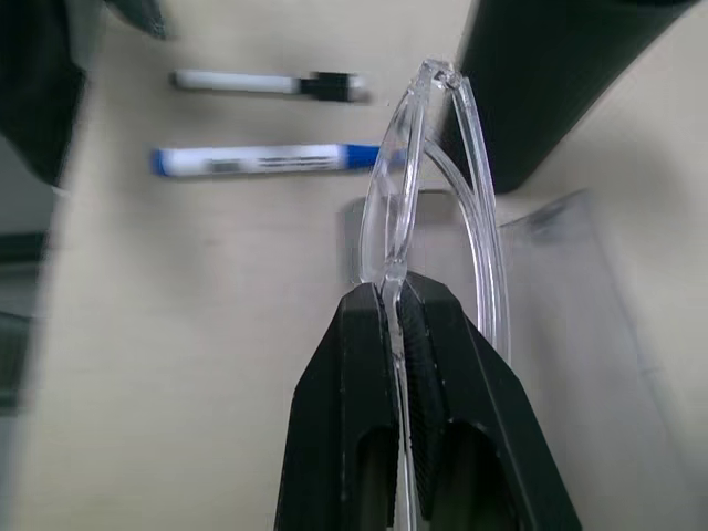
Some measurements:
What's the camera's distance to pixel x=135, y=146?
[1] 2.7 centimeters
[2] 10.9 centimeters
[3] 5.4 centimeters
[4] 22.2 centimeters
[4]
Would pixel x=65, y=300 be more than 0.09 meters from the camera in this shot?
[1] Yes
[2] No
[1]
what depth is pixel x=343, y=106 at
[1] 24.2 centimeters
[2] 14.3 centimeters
[1]
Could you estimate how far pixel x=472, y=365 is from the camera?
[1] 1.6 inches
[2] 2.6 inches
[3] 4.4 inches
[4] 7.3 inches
[2]
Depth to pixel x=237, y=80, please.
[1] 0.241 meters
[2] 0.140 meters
[1]
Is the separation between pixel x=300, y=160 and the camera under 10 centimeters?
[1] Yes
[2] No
[2]
